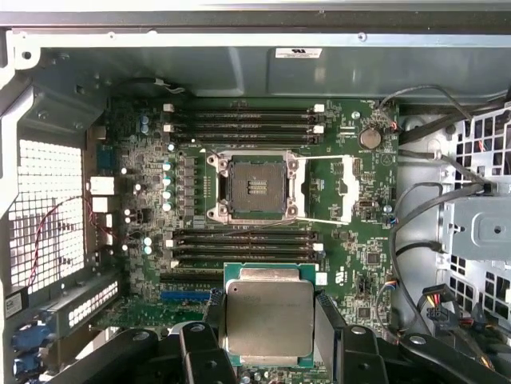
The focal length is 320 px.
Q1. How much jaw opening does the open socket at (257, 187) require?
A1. It's about 8.7 centimeters across.

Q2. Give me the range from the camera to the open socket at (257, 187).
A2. Roughly 32.4 centimeters from the viewpoint.

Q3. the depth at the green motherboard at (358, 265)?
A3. Somewhere near 33.1 centimeters.

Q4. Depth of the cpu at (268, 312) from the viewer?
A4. That's 15.3 centimeters.

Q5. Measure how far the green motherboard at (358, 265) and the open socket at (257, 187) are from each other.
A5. Approximately 13.4 centimeters.

